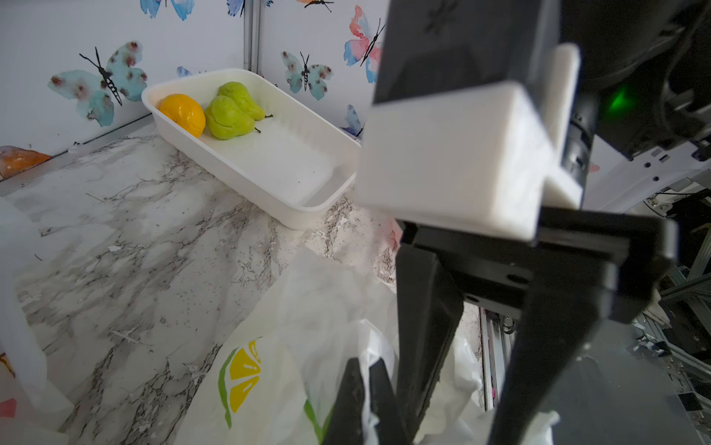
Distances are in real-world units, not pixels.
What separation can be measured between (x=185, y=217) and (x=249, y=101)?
0.908 ft

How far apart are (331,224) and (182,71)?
44.1cm

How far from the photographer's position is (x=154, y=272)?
0.32 meters

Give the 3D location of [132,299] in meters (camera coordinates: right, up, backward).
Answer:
(-0.270, -0.081, -0.297)

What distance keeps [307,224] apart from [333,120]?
1.456ft

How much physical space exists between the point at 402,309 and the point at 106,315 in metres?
0.35

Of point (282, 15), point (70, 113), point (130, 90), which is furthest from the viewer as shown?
point (282, 15)

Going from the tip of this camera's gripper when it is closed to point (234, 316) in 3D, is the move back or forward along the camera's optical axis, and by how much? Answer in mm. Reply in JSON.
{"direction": "forward", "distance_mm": 231}

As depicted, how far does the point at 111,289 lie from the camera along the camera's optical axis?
29.4cm

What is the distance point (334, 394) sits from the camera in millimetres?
101

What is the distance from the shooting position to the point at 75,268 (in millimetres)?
294

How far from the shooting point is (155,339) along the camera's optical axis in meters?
0.28

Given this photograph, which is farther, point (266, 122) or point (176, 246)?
point (266, 122)

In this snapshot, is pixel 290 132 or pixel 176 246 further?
pixel 290 132

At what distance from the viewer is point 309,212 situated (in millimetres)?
393

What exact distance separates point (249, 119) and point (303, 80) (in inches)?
11.28

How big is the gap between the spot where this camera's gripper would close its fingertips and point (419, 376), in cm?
2.8

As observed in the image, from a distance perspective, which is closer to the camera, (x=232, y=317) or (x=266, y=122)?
(x=232, y=317)

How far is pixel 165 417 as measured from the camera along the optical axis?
0.822ft

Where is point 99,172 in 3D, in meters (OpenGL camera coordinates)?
(-0.387, 0.076, -0.371)

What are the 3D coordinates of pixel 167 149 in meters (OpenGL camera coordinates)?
(-0.338, 0.128, -0.439)

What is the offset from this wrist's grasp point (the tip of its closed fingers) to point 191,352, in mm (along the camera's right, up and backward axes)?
(-194, -85, -193)

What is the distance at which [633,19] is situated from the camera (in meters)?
0.07

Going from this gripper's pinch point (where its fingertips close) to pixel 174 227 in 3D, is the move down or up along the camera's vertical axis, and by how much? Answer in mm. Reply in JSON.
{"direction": "up", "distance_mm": 49}

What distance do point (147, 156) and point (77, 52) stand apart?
0.477 feet

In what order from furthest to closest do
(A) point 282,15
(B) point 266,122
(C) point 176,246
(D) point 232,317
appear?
(A) point 282,15, (B) point 266,122, (C) point 176,246, (D) point 232,317

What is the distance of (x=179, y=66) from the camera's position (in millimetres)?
512
